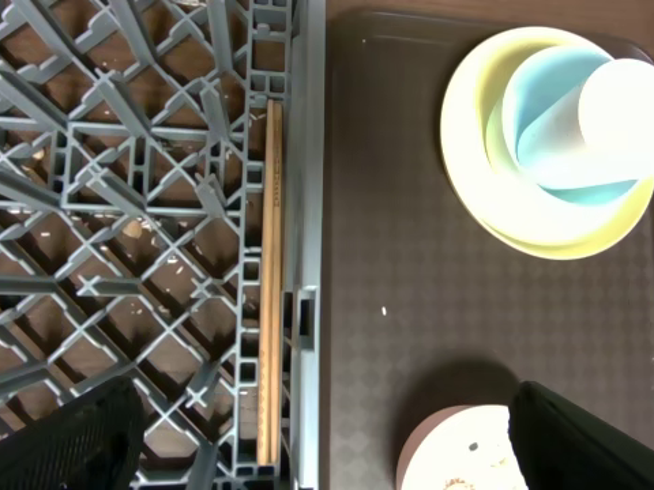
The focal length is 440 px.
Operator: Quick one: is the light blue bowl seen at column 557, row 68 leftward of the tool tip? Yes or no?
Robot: No.
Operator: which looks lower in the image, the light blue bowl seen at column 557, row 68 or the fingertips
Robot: The fingertips.
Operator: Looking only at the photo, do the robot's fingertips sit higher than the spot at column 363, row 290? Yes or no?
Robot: No.
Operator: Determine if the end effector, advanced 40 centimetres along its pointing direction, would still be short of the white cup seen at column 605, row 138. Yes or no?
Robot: No.
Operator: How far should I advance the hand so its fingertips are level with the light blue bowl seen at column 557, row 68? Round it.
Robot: 0.27 metres.
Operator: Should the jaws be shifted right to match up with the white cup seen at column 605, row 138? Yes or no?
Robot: Yes.
